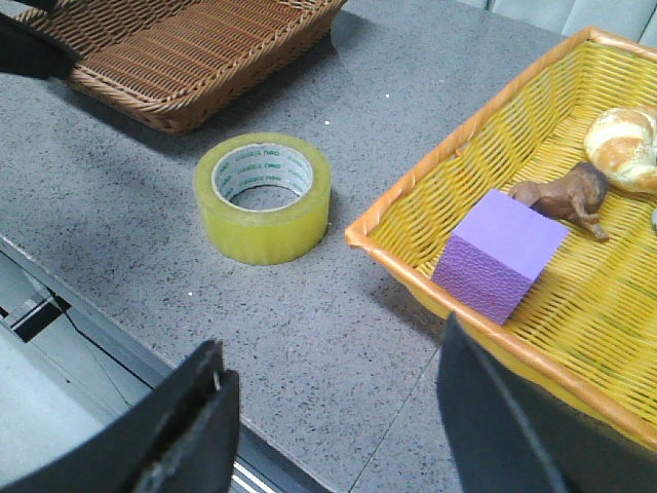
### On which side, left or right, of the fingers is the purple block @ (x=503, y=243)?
right

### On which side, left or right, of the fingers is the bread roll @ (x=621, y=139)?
right

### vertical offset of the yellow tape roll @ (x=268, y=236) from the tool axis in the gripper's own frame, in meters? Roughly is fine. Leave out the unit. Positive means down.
0.06

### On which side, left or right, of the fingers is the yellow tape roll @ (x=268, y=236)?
left

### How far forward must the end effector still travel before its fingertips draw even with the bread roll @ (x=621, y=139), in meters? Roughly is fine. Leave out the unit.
0.35

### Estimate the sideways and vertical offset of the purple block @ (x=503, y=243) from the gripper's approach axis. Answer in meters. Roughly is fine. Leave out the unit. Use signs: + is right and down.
[0.11, 0.05]

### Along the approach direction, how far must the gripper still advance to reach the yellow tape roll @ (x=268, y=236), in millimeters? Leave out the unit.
259

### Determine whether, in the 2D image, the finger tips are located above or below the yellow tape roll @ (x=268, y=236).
below

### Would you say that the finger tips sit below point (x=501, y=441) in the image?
no

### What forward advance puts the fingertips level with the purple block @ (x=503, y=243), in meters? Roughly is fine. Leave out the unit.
0.21

